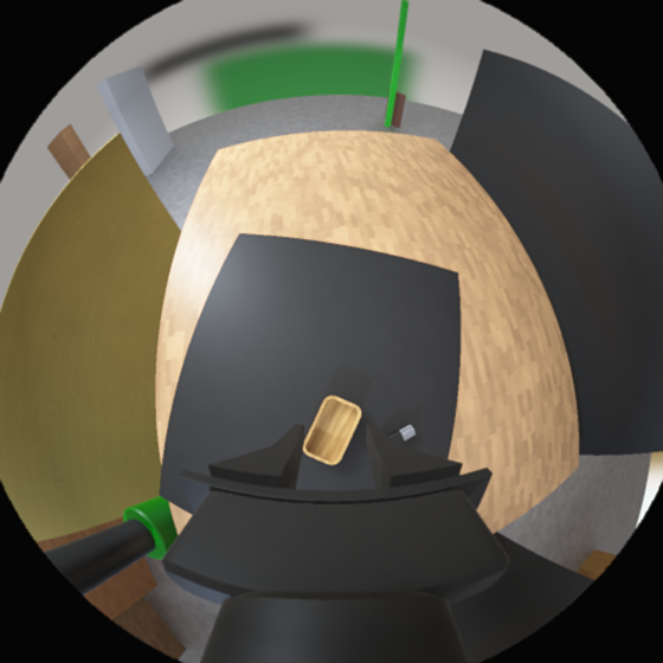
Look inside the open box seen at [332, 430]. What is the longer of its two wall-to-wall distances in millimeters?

62 mm

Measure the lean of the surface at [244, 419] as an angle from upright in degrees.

90°

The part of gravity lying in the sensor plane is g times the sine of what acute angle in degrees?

19°

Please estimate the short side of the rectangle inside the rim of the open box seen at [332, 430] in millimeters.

35 mm

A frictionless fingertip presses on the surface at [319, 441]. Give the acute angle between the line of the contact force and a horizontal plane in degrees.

90°

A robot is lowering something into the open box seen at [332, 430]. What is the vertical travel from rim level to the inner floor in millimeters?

12 mm

